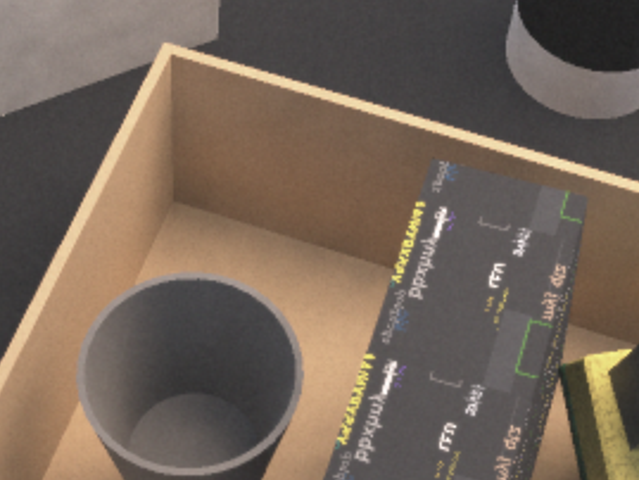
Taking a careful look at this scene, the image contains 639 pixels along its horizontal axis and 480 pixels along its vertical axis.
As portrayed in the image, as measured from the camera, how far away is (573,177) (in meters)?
0.713

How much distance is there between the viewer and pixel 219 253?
81.6cm

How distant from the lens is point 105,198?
2.299ft

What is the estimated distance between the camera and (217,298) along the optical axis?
0.667m

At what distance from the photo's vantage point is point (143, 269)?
80.8cm

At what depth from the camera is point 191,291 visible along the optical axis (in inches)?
26.17

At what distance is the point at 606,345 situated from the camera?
2.627 ft

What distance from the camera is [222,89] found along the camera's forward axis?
743 mm
